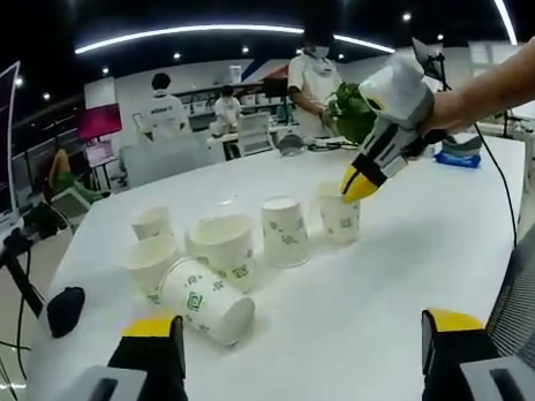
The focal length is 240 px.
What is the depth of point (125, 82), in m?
3.43
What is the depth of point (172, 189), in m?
0.82
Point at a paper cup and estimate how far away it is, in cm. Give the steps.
Pixel: (339, 214)
Opposite edges: (321, 213), (359, 213)
Size in pixels = 359 − 321 = 38 px
Actual size ≈ 5.7 cm
Distance from the camera = focal length × actual size ÷ size in pixels = 240 × 5.7 ÷ 38 = 36.0 cm
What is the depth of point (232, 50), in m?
4.68
